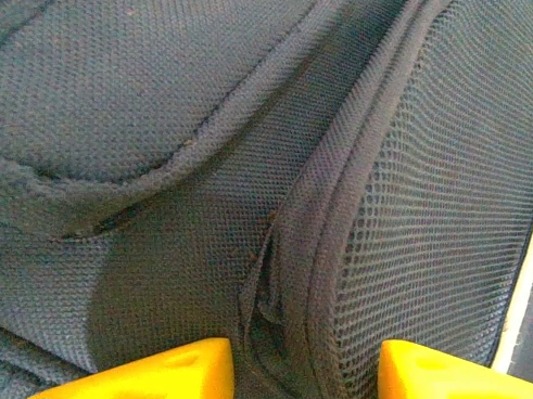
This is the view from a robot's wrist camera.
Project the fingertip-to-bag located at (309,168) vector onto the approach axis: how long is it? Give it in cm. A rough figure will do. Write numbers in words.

Two centimetres.

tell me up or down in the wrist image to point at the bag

Up.

